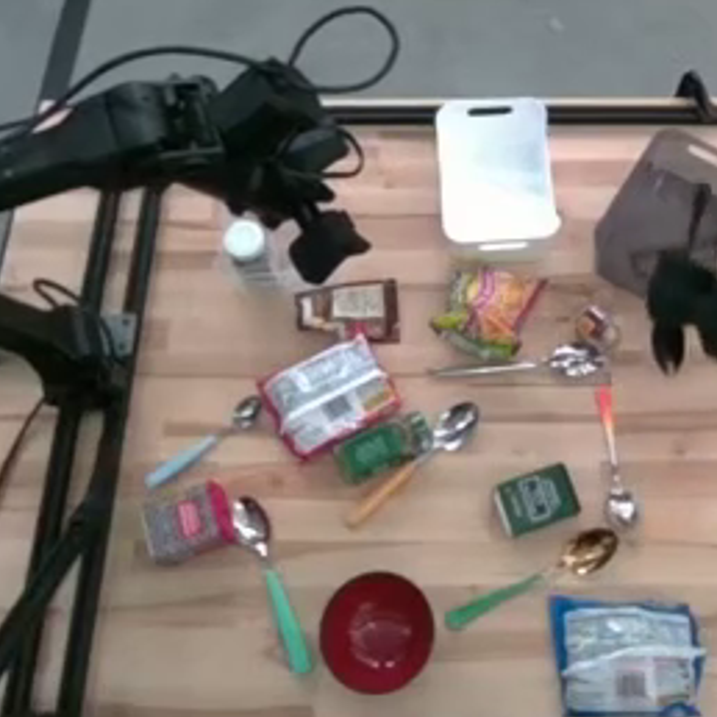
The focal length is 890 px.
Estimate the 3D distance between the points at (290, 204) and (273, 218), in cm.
2.2
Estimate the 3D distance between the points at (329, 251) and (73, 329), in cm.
32.3
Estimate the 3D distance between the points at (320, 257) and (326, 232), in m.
0.022
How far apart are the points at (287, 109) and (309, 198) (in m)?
0.132
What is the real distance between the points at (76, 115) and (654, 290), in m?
0.506
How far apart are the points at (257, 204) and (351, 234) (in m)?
0.088
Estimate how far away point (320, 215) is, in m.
0.770
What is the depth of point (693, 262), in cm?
80.8
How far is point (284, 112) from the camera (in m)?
0.687
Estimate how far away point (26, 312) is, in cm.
85.6
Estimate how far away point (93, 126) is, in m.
0.659
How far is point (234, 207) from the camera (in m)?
0.765
